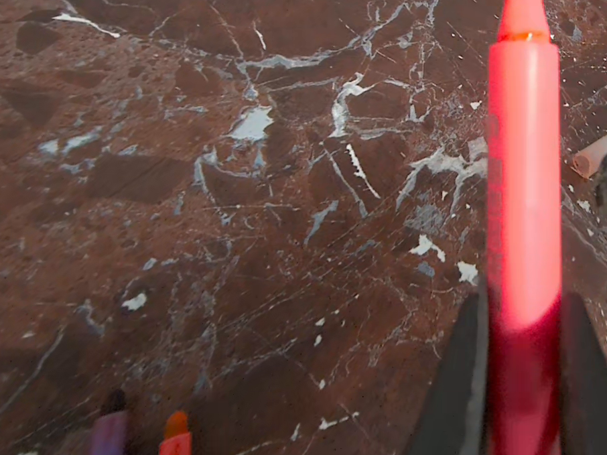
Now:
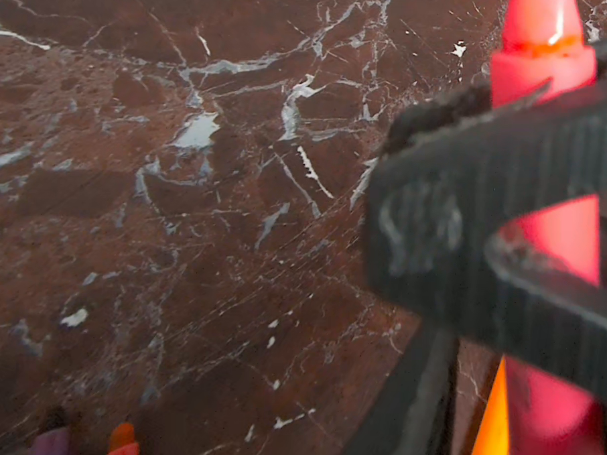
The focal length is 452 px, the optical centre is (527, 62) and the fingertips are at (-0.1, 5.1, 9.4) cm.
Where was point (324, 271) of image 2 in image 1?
[370, 272]
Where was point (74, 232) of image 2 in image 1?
[136, 217]
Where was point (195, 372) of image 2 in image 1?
[245, 366]
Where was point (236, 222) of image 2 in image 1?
[287, 216]
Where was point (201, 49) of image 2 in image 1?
[258, 43]
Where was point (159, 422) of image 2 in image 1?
[210, 413]
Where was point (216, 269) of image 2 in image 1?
[267, 263]
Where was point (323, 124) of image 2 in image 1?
[371, 123]
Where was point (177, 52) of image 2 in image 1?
[236, 45]
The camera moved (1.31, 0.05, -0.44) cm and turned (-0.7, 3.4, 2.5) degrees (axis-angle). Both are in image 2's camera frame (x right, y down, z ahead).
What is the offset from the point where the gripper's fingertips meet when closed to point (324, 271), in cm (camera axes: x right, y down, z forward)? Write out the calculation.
Match in image 1: (370, 272)
Lens distortion: small
Corrected for the turn = (370, 272) rotated by (0.7, -3.4, -2.5) degrees = (350, 277)
Shift in x = 350 - 324 = 26 px
Pixels from centre = 350 - 527 = -177 px
Depth = (focal length × move right - pixels from centre × move ahead) / shift = (452 × 1.31 - (-177) × (-0.44)) / 26 = (592.12 - 77.88) / 26 = 514.24 / 26 = 19.8 cm
Right of the camera ≈ -8.9 cm
Down from the camera ≈ 8.6 cm
From the fingertips = (right, down, depth) - fingertips = (-8.9, 8.6, 19.8) - (-0.1, 5.1, 9.4) = (-8.8, 3.5, 10.4) cm
Between the fingers? no
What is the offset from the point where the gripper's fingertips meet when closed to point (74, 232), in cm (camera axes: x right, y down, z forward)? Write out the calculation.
Match in image 1: (136, 217)
Lens distortion: small
Corrected for the turn = (136, 217) rotated by (0.7, -3.4, -2.5) degrees = (96, 238)
Shift in x = 96 - 74 = 22 px
Pixels from centre = 96 - 527 = -431 px
Depth = (focal length × move right - pixels from centre × move ahead) / shift = (452 × 1.31 - (-431) × (-0.44)) / 22 = (592.12 - 189.64) / 22 = 402.48 / 22 = 18.3 cm
Right of the camera ≈ -18.4 cm
Down from the camera ≈ 6.5 cm
From the fingertips = (right, down, depth) - fingertips = (-18.4, 6.5, 18.3) - (-0.1, 5.1, 9.4) = (-18.3, 1.4, 8.9) cm
Between the fingers? no
